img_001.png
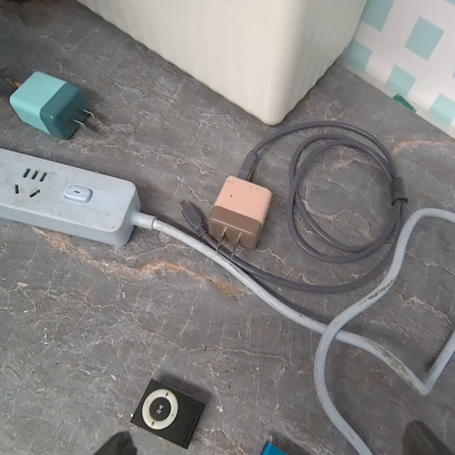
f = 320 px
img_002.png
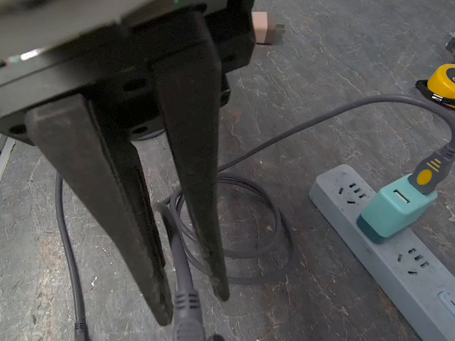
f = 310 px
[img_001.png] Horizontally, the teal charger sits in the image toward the left.
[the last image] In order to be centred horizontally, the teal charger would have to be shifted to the left.
